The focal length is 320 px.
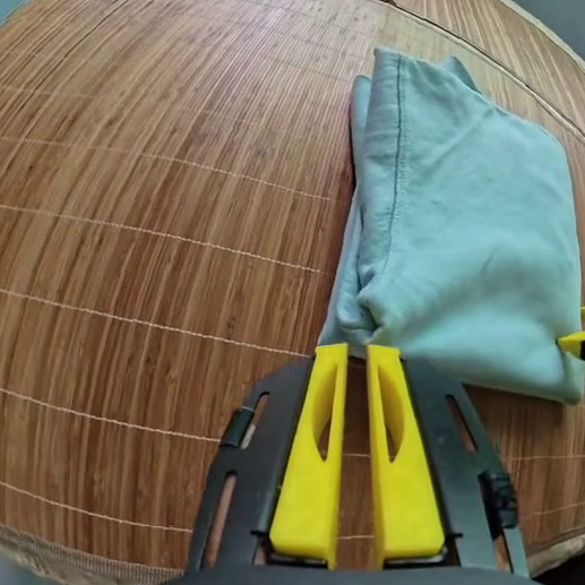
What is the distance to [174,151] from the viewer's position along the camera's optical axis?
0.826 feet

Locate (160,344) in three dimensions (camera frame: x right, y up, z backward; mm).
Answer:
(-89, -32, -206)

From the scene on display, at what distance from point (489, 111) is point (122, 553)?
1.707ft

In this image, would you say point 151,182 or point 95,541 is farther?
point 151,182

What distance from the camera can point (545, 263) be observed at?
9.38 inches

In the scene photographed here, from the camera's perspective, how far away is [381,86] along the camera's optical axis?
245 mm

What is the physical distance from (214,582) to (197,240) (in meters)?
0.218

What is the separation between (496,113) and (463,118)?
2.90 inches

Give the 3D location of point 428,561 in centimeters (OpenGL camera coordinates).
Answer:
(2.7, -5.6, -4.7)

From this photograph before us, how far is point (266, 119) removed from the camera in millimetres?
281

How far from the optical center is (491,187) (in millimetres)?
251

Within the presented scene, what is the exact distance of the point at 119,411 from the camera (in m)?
0.187

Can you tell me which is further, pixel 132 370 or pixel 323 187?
pixel 323 187

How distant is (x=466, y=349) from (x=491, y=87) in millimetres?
465

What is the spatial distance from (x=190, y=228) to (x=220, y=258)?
33 mm

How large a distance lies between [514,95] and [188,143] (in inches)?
20.93

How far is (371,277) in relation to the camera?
0.673ft

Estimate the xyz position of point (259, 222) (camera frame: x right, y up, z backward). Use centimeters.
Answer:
(-2.6, 5.4, -24.8)

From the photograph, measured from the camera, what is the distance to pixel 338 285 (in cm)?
21.5

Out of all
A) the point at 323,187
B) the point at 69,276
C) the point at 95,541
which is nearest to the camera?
the point at 95,541

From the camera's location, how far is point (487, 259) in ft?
0.740

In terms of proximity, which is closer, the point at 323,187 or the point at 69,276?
the point at 69,276

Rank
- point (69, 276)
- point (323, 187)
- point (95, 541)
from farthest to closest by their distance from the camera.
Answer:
1. point (323, 187)
2. point (69, 276)
3. point (95, 541)
